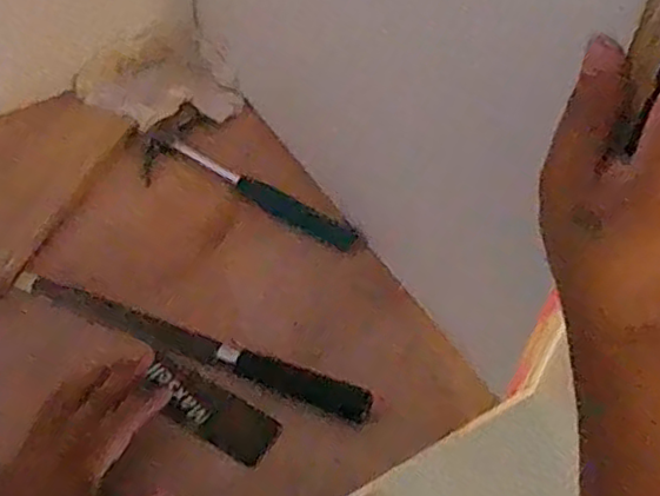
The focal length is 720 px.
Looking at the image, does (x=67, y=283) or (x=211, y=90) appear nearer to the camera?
(x=67, y=283)

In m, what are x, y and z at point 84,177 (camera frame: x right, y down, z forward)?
(-0.247, -0.071, 0.716)

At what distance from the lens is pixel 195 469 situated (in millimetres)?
535

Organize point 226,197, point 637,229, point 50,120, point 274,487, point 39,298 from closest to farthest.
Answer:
point 637,229 < point 274,487 < point 39,298 < point 226,197 < point 50,120

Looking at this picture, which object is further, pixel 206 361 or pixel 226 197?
pixel 226 197

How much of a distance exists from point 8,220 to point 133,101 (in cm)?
19.0

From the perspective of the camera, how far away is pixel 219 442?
0.554 meters

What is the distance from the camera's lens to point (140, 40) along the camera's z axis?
823mm

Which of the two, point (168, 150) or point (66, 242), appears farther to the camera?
point (168, 150)

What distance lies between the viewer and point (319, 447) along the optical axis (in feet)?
1.838

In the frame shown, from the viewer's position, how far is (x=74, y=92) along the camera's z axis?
79.7cm

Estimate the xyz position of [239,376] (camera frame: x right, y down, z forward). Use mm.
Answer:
(-74, 104, 583)

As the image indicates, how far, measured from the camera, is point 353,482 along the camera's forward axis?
0.542 metres

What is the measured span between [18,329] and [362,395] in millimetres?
298

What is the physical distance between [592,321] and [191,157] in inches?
19.23

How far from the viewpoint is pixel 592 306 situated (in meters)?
0.349

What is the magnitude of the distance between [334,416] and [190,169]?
0.302 metres

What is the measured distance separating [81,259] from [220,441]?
227mm

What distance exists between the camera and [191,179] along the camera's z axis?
28.37 inches

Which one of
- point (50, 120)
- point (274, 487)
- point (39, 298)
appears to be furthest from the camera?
point (50, 120)

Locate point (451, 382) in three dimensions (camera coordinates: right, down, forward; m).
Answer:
(0.098, 0.109, 0.589)

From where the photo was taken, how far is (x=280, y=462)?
55.1 cm

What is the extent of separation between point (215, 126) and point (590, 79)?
1.655 ft
